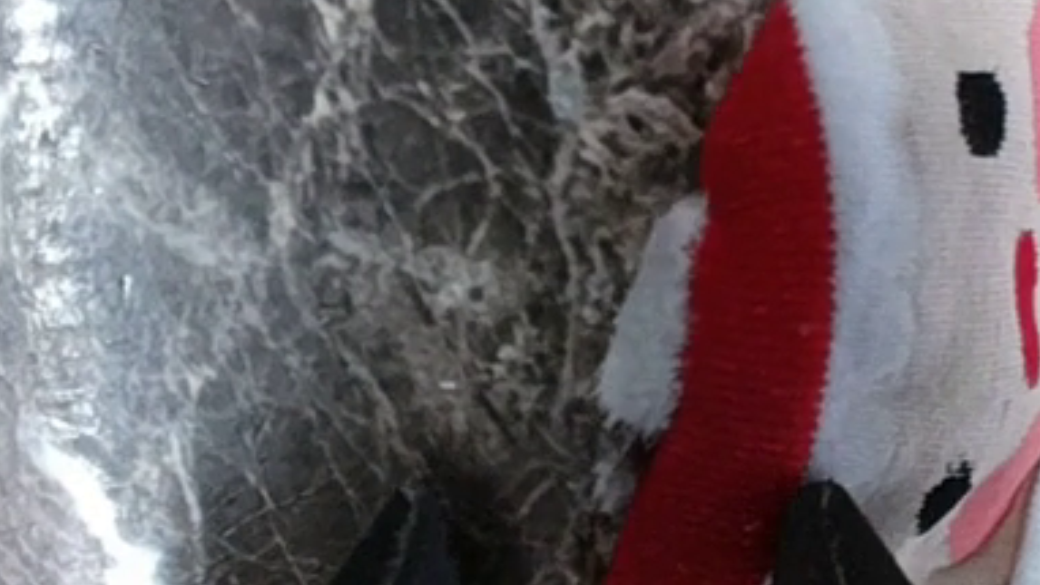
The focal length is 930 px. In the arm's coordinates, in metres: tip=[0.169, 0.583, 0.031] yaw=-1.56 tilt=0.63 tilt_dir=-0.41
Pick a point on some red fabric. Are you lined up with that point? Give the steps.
Red fabric: pixel (692, 564)
Where the gripper would land if lowered straight down: (577, 483)
Offset right in the picture ~ 0.009 m
Offset up in the picture ~ -0.007 m
Picture right, in the arm's axes = (cos(yaw), sin(yaw)) = (cos(-1.56), sin(-1.56)) = (0.011, -1.000)
Picture up, in the arm's axes = (-sin(yaw), cos(yaw)) = (1.000, 0.011)
Move = offset right * picture right + offset up * picture up = 0.009 * (0.011, -1.000) + (-0.007) * (1.000, 0.011) = (-0.007, -0.009) m
Goal = tip + move = (0.169, 0.583) + (-0.007, -0.009) = (0.162, 0.574) m
Length of the move = sqrt((-0.007)**2 + (-0.009)**2) = 0.011 m
Lined up (within 0.02 m)? 0.011 < 0.02, so yes
